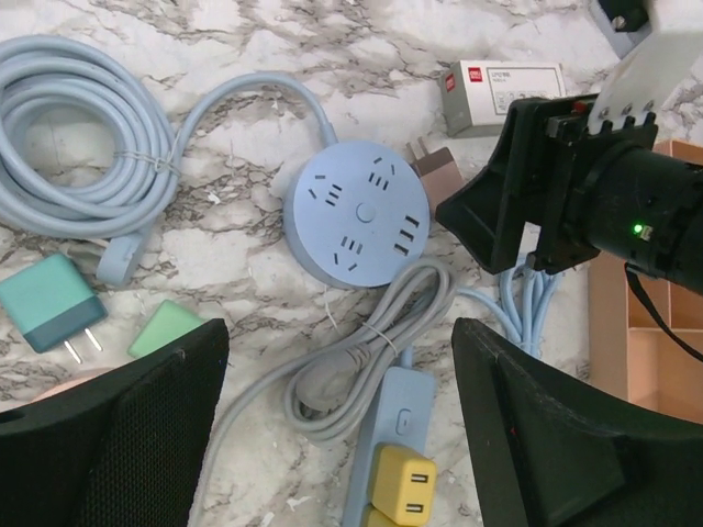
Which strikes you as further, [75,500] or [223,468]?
[223,468]

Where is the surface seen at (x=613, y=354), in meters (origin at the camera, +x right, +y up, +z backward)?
(0.242, -0.084, -0.429)

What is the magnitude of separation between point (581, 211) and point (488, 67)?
201mm

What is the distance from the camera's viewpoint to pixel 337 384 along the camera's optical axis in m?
0.312

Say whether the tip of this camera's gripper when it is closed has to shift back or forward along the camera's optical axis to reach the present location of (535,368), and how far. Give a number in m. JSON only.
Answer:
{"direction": "back", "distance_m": 0.050}

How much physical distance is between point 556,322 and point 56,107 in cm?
43.3

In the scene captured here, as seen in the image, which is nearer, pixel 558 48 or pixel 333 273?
pixel 333 273

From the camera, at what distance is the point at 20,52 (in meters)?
0.257

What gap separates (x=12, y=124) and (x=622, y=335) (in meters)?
0.480

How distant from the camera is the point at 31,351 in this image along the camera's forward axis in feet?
0.946

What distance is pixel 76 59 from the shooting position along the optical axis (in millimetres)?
269

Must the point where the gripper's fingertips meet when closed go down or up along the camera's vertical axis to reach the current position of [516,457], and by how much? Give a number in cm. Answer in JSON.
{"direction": "down", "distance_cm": 1.7}

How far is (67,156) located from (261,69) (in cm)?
14.8

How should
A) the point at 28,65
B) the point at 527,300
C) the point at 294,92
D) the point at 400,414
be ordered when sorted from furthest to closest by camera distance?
the point at 527,300 > the point at 294,92 > the point at 400,414 > the point at 28,65

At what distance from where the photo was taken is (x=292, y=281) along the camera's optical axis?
353mm

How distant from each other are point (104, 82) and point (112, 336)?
0.154 m

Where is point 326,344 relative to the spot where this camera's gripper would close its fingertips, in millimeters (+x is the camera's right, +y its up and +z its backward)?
(-15, -40, -209)

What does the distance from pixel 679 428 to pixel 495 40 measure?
46.1 centimetres

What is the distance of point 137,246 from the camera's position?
0.287 meters

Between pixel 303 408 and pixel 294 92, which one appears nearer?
pixel 303 408

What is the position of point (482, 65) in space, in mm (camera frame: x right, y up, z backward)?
(110, 165, -395)

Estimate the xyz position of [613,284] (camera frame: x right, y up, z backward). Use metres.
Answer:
(0.245, -0.020, -0.436)

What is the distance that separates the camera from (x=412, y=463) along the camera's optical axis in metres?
0.295

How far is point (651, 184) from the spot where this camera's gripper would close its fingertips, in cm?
17.4

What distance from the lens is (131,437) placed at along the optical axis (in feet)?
0.281

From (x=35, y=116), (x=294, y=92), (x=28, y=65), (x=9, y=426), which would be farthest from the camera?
(x=294, y=92)

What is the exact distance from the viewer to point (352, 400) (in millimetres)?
324
